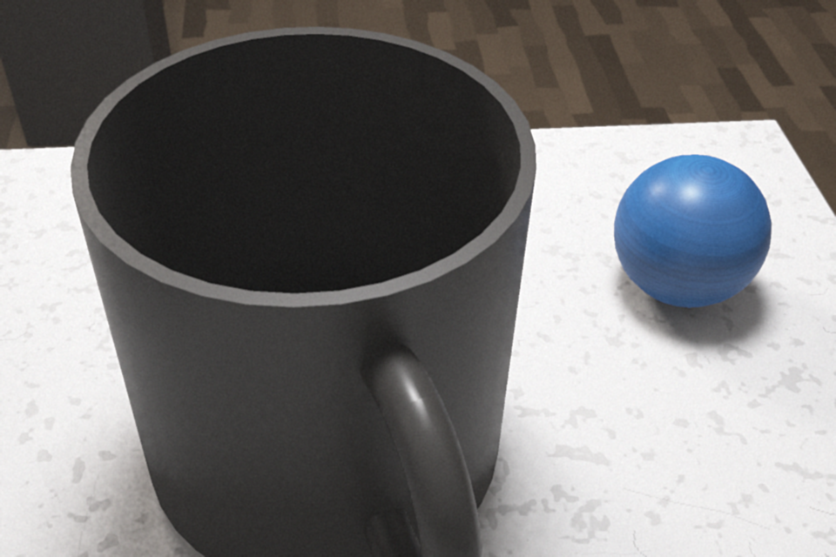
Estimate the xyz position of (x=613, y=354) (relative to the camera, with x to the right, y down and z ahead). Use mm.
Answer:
(54, 21, 273)

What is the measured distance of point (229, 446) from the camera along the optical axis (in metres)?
0.187

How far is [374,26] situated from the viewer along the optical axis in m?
2.089

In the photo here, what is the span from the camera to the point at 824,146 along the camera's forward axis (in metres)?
1.820

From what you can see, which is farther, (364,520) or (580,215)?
(580,215)

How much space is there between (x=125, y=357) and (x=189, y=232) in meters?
0.053

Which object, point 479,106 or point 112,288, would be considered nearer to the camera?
point 112,288

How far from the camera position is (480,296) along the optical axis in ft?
0.581

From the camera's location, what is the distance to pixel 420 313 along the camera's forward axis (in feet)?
0.550

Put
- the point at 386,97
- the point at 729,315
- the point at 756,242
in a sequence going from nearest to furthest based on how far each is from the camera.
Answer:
the point at 386,97 < the point at 756,242 < the point at 729,315

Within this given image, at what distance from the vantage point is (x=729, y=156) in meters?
0.341

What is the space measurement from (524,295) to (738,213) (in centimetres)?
6.4

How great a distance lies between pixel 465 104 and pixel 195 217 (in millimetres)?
71

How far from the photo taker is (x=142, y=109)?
207 millimetres

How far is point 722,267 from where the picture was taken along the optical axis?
0.854 ft

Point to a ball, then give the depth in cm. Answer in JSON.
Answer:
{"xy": [692, 231], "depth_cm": 25.8}

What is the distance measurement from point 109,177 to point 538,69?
1.855 meters

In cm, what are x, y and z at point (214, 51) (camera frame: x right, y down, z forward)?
(-4.4, -4.9, 21.4)
